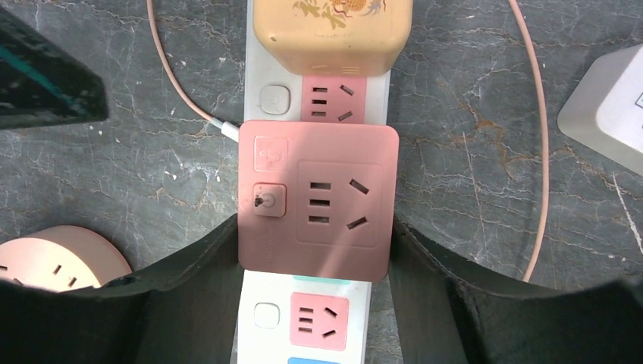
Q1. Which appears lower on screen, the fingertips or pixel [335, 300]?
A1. In the picture, pixel [335, 300] appears lower than the fingertips.

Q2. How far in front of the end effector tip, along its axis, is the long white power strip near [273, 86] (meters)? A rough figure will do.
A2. About 0.07 m along the axis.

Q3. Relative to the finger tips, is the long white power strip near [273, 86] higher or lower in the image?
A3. The long white power strip near [273, 86] is higher in the image.

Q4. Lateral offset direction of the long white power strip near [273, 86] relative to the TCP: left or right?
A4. The answer is left.

